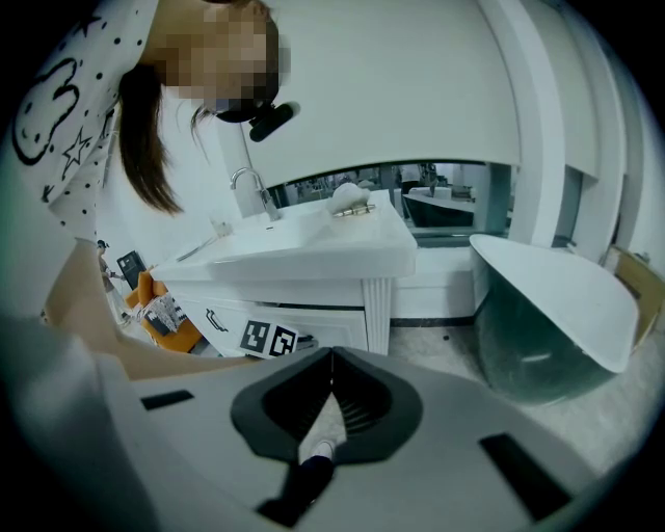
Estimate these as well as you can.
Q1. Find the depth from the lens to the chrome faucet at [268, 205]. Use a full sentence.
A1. Along the camera's viewing axis, the chrome faucet at [268, 205] is 61.1cm out.

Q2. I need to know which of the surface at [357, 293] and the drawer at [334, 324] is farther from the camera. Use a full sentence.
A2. Between the surface at [357, 293] and the drawer at [334, 324], the one lying at greater depth is the drawer at [334, 324].

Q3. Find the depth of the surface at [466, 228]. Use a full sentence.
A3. The range from the camera to the surface at [466, 228] is 107.8cm.

